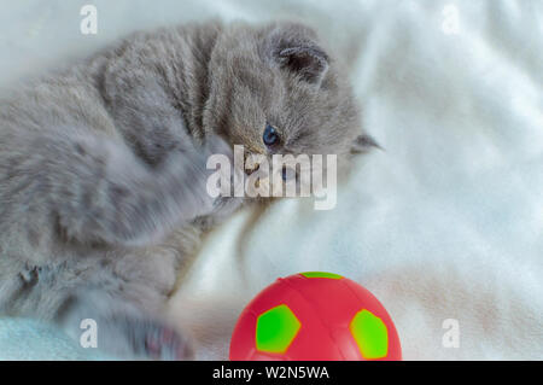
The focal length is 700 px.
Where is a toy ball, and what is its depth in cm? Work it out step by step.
Pixel: (315, 322)
Endpoints: (235, 325), (392, 324)
Size in the image = sqrt((392 - 235)^2 + (325 - 324)^2) = 157 px
Real size ≈ 5.8 cm
Distance = focal length * real size / size in the image = 700 * 5.8 / 157 = 25.9 cm
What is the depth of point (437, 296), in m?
0.312
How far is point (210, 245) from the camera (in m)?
0.332
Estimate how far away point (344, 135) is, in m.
0.347
